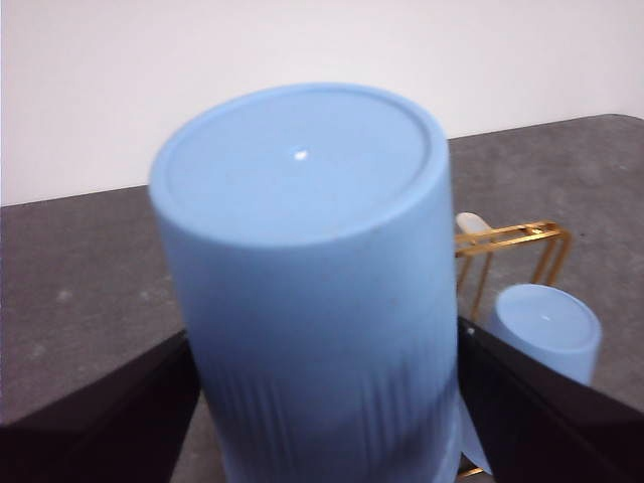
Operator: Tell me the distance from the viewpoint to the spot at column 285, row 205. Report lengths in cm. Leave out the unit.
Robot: 7.8
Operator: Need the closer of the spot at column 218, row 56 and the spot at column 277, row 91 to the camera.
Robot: spot at column 277, row 91
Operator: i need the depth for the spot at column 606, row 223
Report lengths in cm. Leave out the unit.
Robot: 61.4
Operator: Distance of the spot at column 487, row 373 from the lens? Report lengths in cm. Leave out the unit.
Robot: 10.7
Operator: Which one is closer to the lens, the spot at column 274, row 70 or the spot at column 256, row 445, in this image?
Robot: spot at column 256, row 445
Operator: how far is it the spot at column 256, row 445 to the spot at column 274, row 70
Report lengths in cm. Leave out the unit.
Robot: 57.6
